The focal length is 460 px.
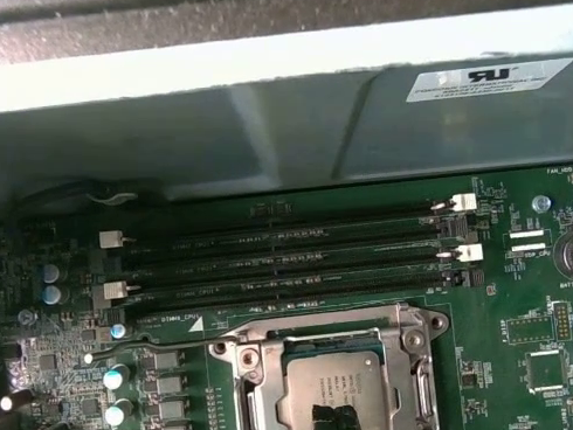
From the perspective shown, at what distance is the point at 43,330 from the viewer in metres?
0.201

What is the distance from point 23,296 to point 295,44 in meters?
0.195

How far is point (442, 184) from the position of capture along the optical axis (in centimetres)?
19.9

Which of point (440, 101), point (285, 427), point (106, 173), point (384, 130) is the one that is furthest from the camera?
point (285, 427)

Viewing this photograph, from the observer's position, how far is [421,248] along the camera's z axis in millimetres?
195

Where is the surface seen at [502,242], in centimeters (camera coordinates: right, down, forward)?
(9.4, 1.2, 19.7)

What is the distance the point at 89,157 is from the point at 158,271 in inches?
2.76

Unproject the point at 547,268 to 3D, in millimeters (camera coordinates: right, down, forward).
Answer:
(114, 23, 195)

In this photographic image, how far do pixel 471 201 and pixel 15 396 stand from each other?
203 millimetres

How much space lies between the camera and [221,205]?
20.3 centimetres

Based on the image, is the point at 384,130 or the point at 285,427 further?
the point at 285,427

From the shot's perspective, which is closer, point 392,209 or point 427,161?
point 427,161

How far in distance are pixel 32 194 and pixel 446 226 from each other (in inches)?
6.26

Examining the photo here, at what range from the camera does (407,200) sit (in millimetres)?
199

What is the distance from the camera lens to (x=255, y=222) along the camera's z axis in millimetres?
201

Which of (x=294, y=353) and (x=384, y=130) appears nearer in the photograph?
(x=384, y=130)

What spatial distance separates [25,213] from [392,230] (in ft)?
0.485

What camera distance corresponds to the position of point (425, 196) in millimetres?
198

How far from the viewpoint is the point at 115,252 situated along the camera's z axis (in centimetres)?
19.2

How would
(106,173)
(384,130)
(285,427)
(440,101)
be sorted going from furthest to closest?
(285,427) > (106,173) > (384,130) > (440,101)

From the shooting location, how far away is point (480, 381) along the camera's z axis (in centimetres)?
19.1

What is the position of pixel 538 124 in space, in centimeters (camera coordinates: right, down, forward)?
(7.5, -2.7, 13.5)
